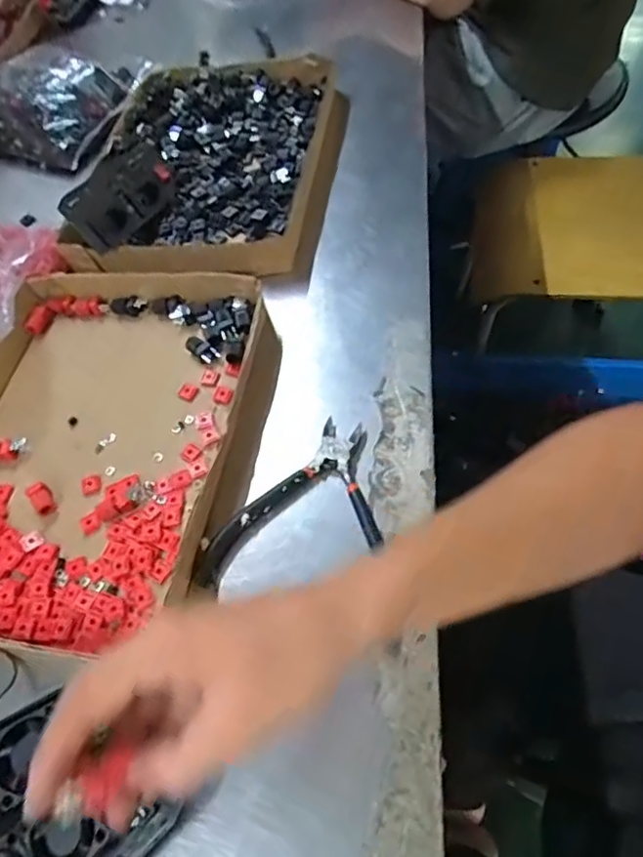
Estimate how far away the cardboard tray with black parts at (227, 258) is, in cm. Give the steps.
Opposite edges: (62, 228), (322, 228)
Real size ≈ 26.7 cm
Size in the image = 322 - 62 = 260 px
Focal length ≈ 580 px
Depth = focal length * real size / size in the image = 580 * 26.7 / 260 = 59.6 cm
